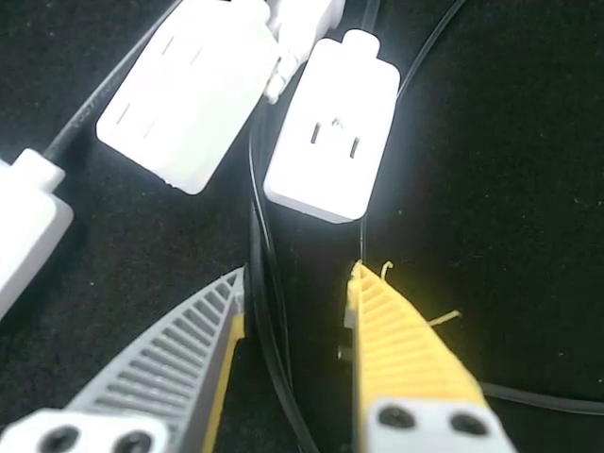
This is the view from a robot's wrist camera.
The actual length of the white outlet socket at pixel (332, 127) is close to 59 millimetres.
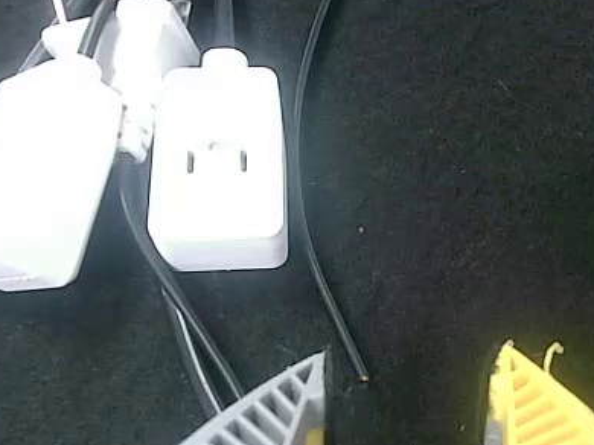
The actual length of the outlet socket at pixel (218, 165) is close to 58 millimetres.
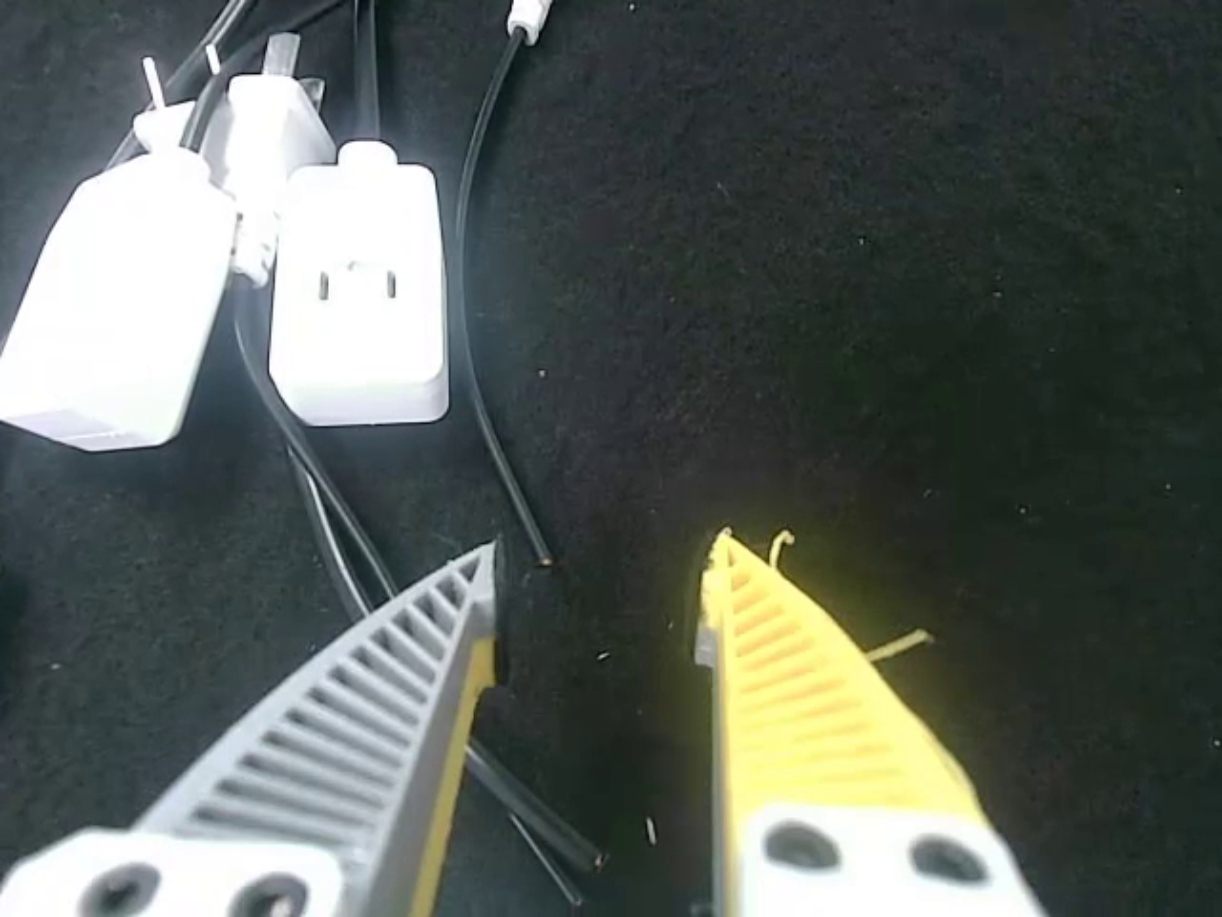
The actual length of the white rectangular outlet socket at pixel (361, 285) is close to 58 millimetres.
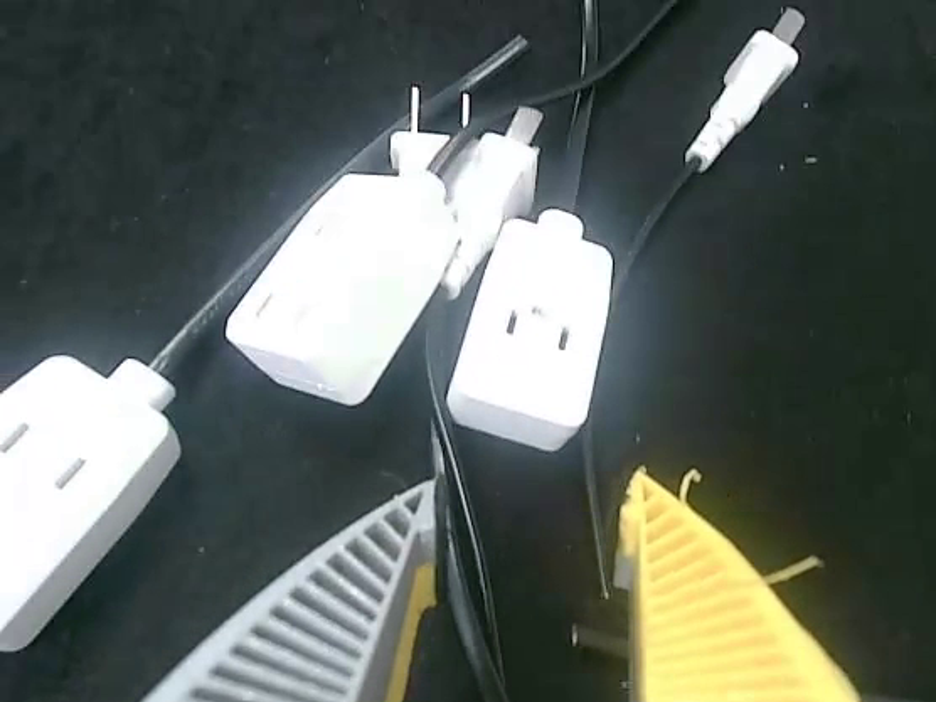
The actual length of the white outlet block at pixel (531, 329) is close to 58 millimetres.
